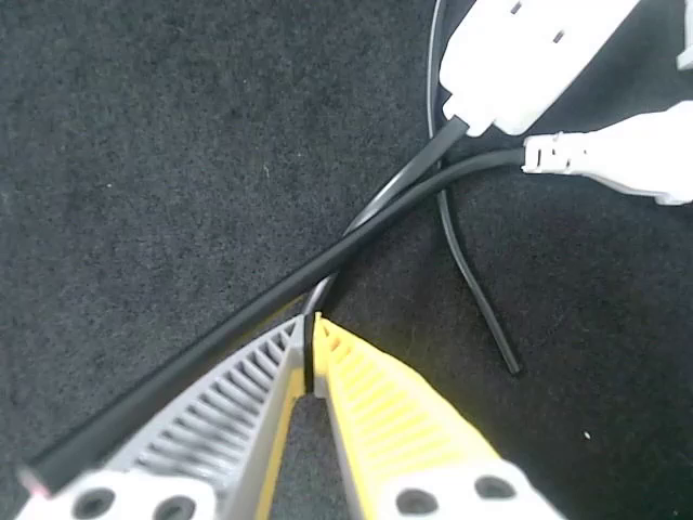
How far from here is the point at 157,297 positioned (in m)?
0.14

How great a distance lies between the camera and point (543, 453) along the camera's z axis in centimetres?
12.6

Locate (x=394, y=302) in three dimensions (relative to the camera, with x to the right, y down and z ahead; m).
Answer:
(0.016, 0.013, 0.131)

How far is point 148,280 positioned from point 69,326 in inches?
1.02

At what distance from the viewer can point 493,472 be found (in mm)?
76

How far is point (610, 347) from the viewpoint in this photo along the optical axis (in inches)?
4.97

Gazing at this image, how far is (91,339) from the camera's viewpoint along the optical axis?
0.14m

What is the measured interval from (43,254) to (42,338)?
0.078 feet

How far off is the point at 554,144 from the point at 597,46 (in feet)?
0.08

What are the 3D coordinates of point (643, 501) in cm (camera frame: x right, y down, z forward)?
(7.8, 6.2, 12.3)

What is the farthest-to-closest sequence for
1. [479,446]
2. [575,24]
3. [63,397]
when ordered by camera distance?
[63,397] > [575,24] > [479,446]

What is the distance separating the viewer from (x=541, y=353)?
0.13 meters

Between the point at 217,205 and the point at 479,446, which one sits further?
the point at 217,205

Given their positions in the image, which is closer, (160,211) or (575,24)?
(575,24)

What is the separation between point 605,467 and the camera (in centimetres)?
12.4

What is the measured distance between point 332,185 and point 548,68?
0.196 ft

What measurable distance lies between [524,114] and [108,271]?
118 mm

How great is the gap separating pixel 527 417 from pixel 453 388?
0.78 inches

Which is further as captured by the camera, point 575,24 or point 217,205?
point 217,205

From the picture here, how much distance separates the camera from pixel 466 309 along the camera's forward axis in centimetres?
13.0

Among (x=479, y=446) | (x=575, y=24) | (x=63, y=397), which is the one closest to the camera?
(x=479, y=446)

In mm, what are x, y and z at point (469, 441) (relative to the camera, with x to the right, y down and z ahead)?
(23, 32, 85)

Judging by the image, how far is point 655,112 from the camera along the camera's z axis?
0.13 meters
